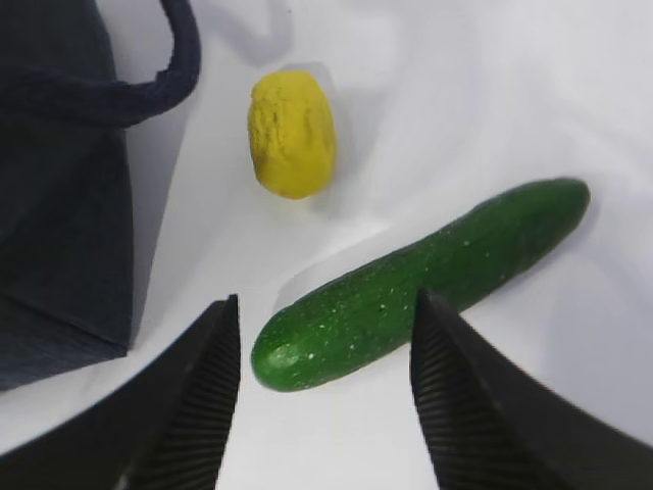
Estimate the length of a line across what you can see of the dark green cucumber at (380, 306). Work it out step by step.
Real size ~ 16.7 cm
Edges: (255, 372), (588, 197)
Size in pixels = sqrt((588 - 255)**2 + (372 - 197)**2) = 376 px
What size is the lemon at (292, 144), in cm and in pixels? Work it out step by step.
Real size ~ 6.6 cm
Edges: (286, 71), (298, 198)
Size in pixels = sqrt((298 - 286)**2 + (198 - 71)**2) = 128 px
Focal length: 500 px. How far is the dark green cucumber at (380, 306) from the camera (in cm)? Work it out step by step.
Depth = focal length * real size / size in pixels = 500 * 16.7 / 376 = 22.2 cm
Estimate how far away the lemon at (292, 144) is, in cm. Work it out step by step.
Depth = focal length * real size / size in pixels = 500 * 6.6 / 128 = 25.8 cm
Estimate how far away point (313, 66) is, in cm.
30.3
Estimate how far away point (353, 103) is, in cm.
29.1
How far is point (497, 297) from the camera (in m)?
0.24
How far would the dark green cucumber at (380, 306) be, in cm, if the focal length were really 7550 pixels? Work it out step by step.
Depth = focal length * real size / size in pixels = 7550 * 16.7 / 376 = 335.3 cm
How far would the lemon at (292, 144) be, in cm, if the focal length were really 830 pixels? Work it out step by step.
Depth = focal length * real size / size in pixels = 830 * 6.6 / 128 = 42.8 cm
